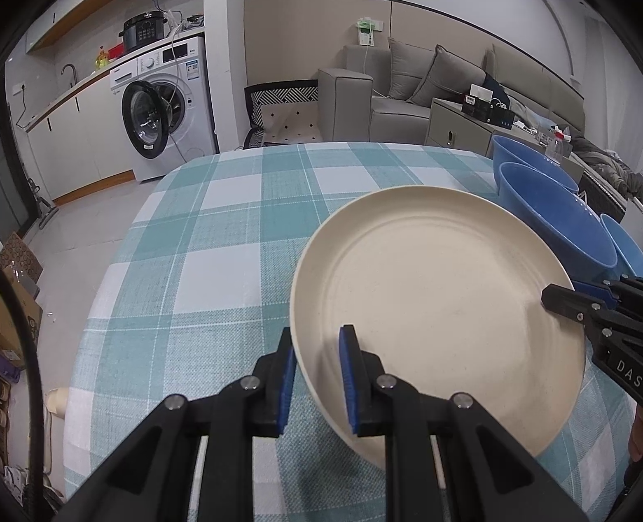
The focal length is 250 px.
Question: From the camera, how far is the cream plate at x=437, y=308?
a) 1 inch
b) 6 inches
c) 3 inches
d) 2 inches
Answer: b) 6 inches

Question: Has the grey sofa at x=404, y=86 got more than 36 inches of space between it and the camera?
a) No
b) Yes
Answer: b) Yes

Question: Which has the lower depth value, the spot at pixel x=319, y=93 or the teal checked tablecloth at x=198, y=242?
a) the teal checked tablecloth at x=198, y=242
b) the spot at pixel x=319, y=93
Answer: a) the teal checked tablecloth at x=198, y=242

